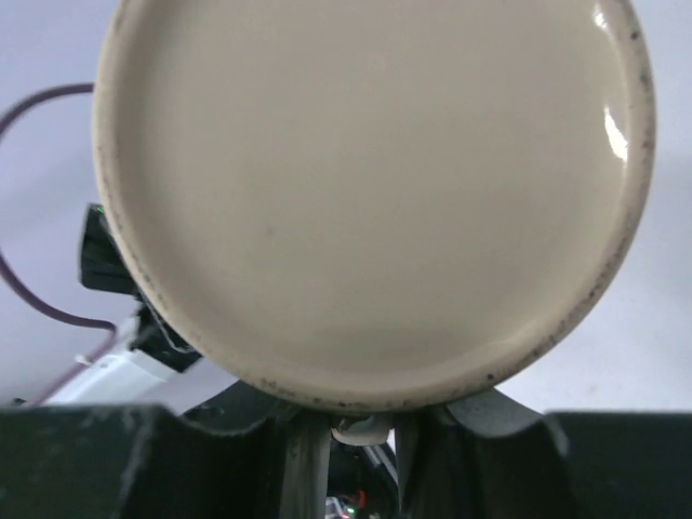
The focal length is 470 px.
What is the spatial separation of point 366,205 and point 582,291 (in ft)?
0.121

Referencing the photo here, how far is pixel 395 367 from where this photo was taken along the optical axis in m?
0.074

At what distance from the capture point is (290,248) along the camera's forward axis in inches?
2.91

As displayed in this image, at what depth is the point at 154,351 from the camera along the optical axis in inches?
16.90

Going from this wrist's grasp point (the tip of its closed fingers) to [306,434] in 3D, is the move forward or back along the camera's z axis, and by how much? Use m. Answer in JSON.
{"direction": "back", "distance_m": 0.066}

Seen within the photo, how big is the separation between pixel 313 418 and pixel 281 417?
2.2cm

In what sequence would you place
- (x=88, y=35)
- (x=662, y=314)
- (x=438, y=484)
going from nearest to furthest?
(x=438, y=484) → (x=662, y=314) → (x=88, y=35)

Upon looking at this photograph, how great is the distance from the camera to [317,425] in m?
0.092

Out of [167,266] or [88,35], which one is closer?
[167,266]

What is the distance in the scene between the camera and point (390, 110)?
7.2 centimetres

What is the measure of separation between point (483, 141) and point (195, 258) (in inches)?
1.92

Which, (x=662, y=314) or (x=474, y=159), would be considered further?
(x=662, y=314)

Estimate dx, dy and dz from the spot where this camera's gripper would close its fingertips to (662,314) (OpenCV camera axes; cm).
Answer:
(24.2, 2.4, 20.3)

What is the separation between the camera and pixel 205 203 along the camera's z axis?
0.074 meters

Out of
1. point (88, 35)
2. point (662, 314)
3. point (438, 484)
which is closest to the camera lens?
point (438, 484)

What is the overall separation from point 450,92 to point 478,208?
18 millimetres

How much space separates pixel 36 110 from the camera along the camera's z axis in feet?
2.167

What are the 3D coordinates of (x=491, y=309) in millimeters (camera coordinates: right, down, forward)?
(23, 8, 73)

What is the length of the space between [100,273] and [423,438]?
0.371 m

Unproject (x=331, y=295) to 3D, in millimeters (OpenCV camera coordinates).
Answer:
(-2, 6, 74)

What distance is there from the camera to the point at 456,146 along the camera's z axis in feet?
0.237

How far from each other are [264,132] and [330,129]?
0.010 metres

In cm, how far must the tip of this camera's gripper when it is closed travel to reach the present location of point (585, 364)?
33.2

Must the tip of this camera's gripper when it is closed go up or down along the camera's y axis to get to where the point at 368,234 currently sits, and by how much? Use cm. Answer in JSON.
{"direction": "up", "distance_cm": 2.3}

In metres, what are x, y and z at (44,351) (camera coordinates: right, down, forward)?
(-0.494, 0.152, 0.784)

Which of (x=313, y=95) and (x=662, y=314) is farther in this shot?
(x=662, y=314)

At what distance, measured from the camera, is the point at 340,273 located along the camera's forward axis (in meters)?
0.073
